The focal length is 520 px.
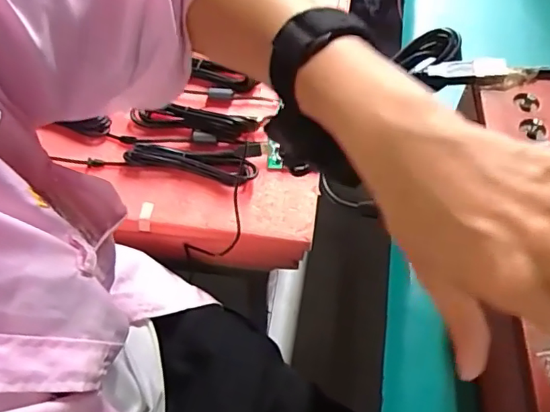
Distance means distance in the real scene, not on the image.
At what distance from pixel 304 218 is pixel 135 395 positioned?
0.25m

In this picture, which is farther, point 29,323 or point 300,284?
point 300,284

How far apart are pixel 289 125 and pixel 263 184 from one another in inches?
11.85

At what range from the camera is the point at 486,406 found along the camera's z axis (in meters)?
0.28

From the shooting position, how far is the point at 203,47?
12.72 inches

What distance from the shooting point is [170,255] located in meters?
0.64

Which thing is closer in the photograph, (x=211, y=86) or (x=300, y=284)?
(x=211, y=86)

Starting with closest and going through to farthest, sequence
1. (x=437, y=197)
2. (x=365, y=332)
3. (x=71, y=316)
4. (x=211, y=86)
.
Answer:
1. (x=437, y=197)
2. (x=71, y=316)
3. (x=211, y=86)
4. (x=365, y=332)

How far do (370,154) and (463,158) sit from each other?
0.04 m

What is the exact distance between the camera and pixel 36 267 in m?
0.26

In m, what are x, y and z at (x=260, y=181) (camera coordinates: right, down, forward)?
(-0.016, -0.028, 0.598)

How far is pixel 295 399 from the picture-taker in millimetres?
572

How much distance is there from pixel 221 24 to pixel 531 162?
0.18 m

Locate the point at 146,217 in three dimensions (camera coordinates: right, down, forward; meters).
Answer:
(-0.140, 0.013, 0.568)

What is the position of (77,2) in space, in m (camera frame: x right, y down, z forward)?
(-0.096, -0.099, 0.254)

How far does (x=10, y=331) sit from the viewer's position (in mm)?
258

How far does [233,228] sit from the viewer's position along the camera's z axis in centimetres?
56.5

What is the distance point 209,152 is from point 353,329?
0.59 m

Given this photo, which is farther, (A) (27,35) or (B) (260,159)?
(B) (260,159)

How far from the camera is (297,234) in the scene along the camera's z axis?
56.3 centimetres

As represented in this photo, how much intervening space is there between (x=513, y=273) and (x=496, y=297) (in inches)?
0.59

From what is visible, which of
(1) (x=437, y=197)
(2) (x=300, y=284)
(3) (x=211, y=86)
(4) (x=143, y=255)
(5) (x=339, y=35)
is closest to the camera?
(1) (x=437, y=197)

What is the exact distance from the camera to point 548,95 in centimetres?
33.7
